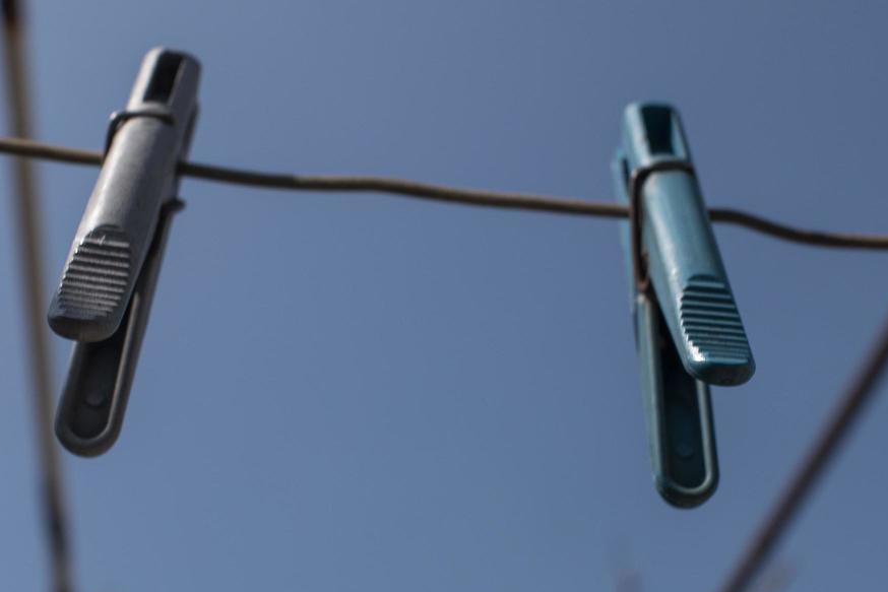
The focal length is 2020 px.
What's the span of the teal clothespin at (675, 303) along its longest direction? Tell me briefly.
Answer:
7.0 cm.
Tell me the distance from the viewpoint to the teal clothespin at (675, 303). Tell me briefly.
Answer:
Looks like 32.5 cm.
